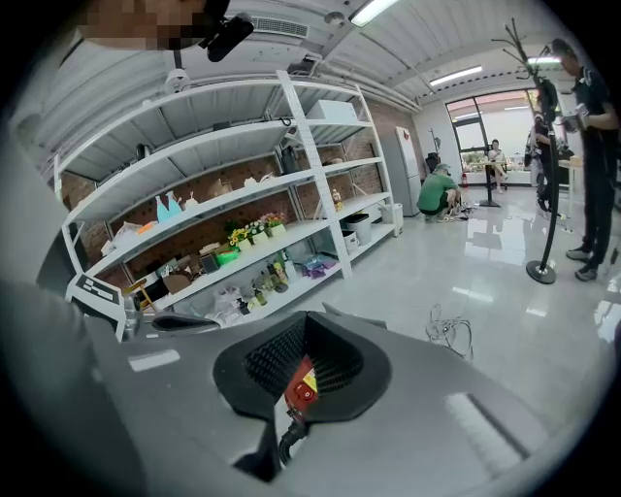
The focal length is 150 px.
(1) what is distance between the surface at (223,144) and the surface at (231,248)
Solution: ~77.1 cm
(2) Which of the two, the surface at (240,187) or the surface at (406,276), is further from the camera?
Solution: The surface at (240,187)
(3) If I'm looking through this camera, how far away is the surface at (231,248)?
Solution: ~108.6 cm
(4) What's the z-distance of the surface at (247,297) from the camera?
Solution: ~118.6 cm
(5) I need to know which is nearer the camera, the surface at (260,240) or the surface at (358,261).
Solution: The surface at (260,240)
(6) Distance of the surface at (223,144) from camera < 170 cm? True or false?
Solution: True
